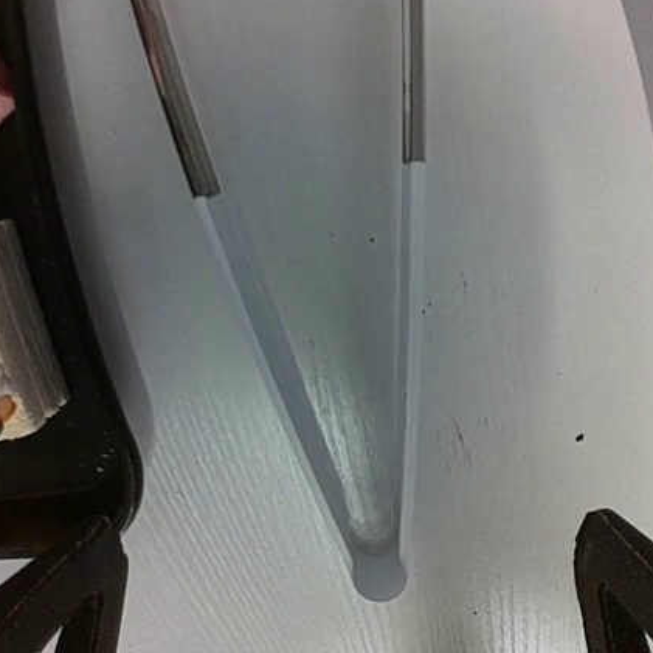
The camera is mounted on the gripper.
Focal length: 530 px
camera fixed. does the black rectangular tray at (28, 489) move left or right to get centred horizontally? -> right
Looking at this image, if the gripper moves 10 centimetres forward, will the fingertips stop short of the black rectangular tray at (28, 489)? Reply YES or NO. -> NO
